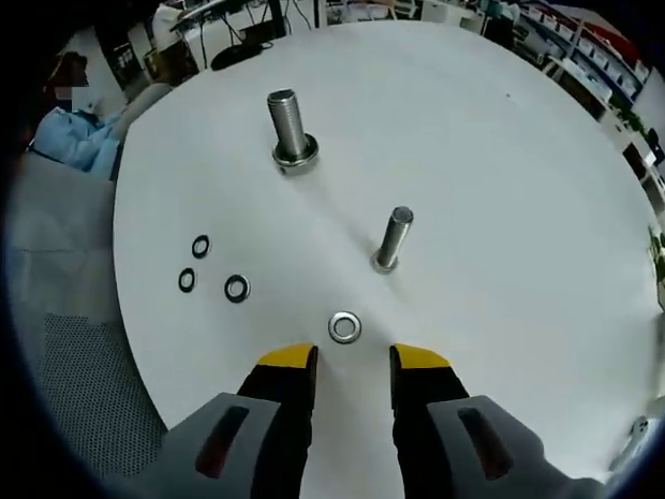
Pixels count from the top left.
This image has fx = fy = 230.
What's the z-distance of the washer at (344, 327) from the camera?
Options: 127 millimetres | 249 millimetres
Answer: 127 millimetres
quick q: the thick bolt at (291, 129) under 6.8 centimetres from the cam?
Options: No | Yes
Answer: No
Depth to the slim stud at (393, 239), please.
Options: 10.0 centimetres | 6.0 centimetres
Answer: 10.0 centimetres
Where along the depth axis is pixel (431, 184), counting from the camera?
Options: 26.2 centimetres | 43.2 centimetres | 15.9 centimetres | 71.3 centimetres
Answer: 15.9 centimetres
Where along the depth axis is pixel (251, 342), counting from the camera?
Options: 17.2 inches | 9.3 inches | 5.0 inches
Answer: 5.0 inches
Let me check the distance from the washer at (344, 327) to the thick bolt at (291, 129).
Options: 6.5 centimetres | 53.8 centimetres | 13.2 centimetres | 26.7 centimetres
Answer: 13.2 centimetres
